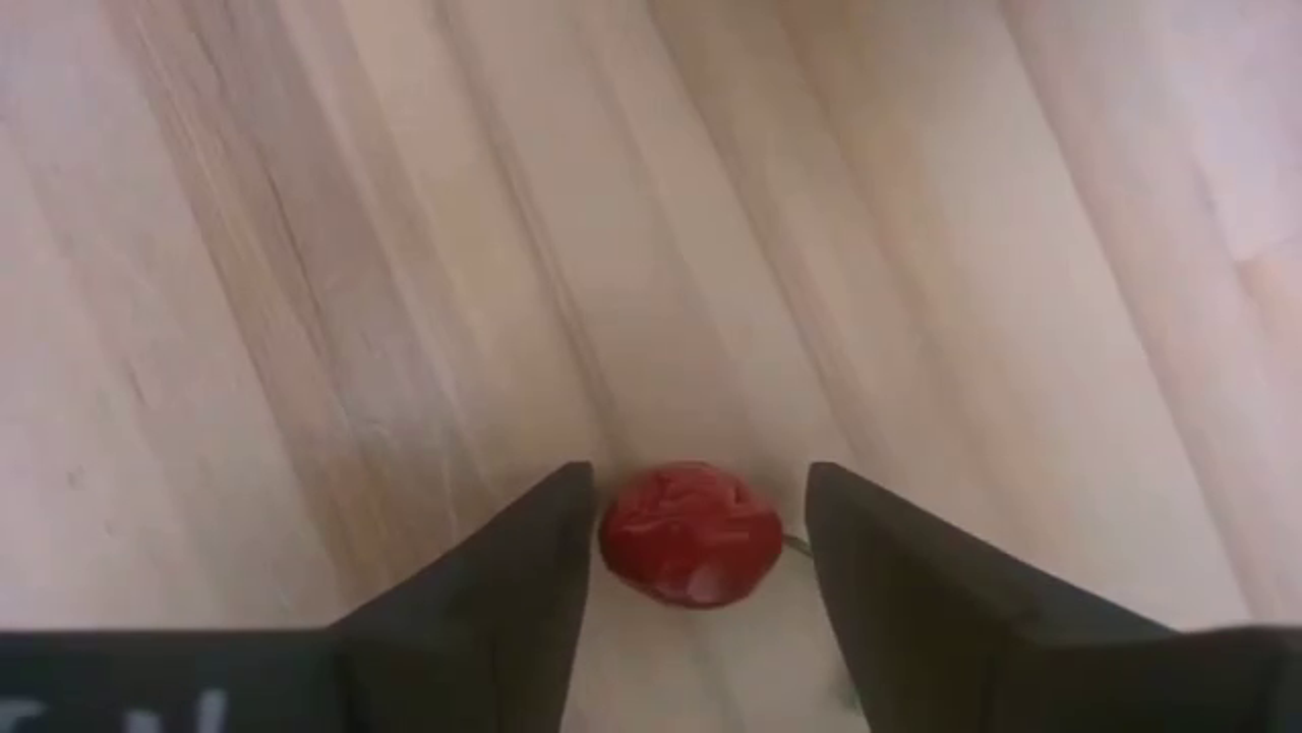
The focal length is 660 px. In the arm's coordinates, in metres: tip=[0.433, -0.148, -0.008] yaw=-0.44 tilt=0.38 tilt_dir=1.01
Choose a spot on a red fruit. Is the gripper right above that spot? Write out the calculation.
Red fruit: at (688, 526)
Going straight down, the gripper lands at: (708, 481)
Gap right in the image ≈ -0.005 m
Gap up in the image ≈ -0.003 m
Image right, in the arm's axes = (cos(yaw), sin(yaw)) = (cos(-0.44), sin(-0.44)) = (0.905, -0.426)
Image up, in the arm's axes = (-sin(yaw), cos(yaw)) = (0.426, 0.905)
Move = gap right × image right + gap up × image up = -0.005 × (0.905, -0.426) + (-0.003) × (0.426, 0.905) = (-0.006, -0.001) m
Goal = tip + move = (0.433, -0.148) + (-0.006, -0.001) = (0.427, -0.149) m
Length of the move = √((-0.006)² + (-0.001)²) = 0.006 m
Lined up (within 0.02 m)? 0.006 < 0.02, so yes
